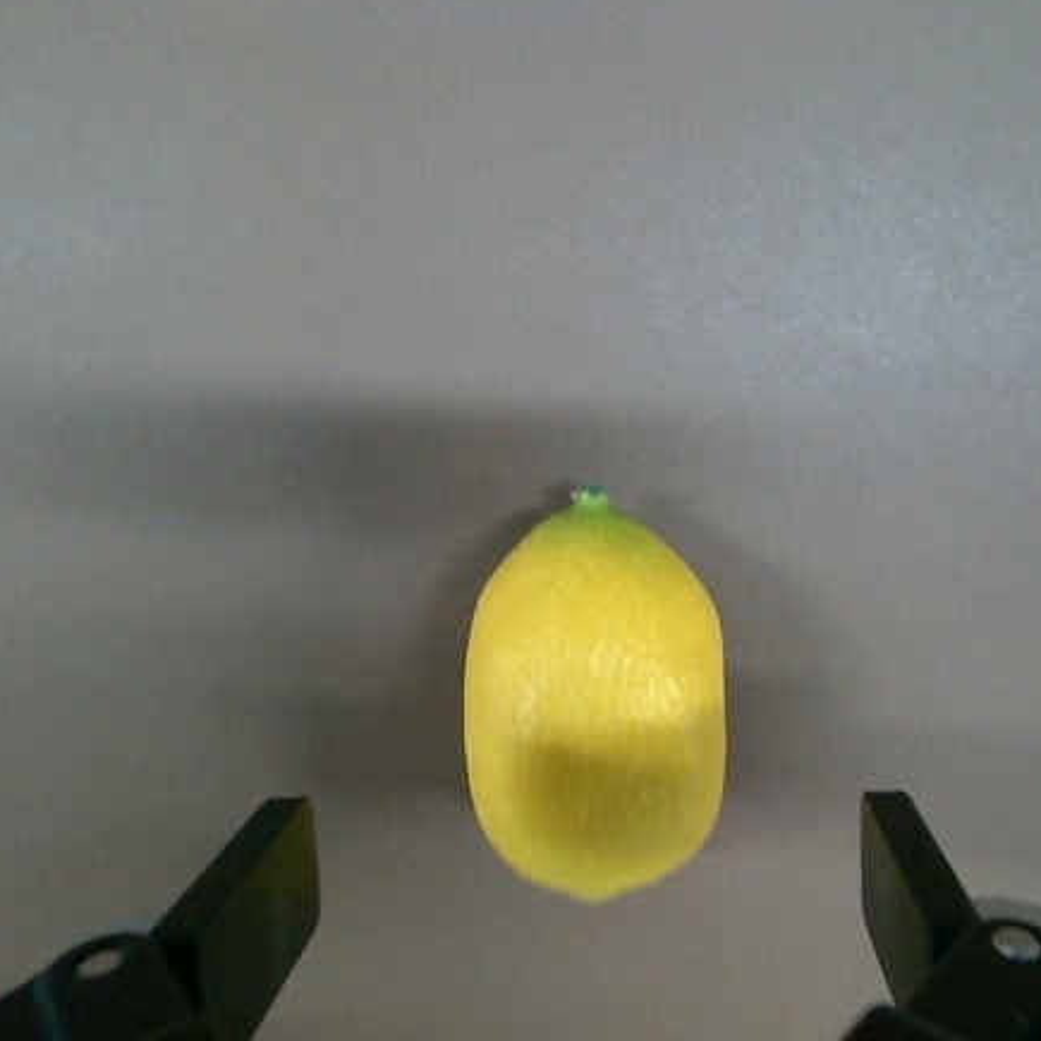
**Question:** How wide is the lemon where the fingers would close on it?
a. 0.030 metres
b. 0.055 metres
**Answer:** b

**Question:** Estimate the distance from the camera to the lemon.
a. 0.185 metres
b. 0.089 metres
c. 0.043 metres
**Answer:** a

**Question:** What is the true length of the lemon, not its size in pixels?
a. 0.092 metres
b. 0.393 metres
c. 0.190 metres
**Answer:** a

